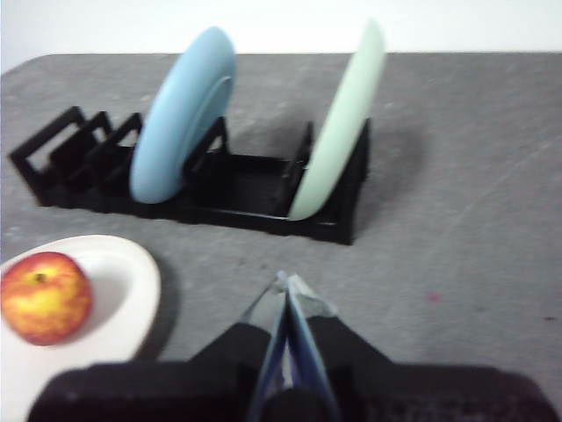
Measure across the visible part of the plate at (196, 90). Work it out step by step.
Real size ~ 18.3 cm
Edges: (135, 200), (228, 38)
Size in the image = sqrt((228 - 135)**2 + (200 - 38)**2) = 187 px
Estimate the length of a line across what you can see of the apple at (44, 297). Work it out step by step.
Real size ~ 7.5 cm
Edges: (18, 262), (71, 333)
Size in the image = sqrt((71 - 18)**2 + (333 - 262)**2) = 89 px
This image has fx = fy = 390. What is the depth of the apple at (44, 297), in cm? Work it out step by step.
Depth = focal length * real size / size in the image = 390 * 7.5 / 89 = 32.9 cm
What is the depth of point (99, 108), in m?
0.692
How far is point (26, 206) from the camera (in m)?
0.510
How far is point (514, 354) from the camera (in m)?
0.302
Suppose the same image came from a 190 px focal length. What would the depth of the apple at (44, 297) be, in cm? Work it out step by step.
Depth = focal length * real size / size in the image = 190 * 7.5 / 89 = 16.0 cm
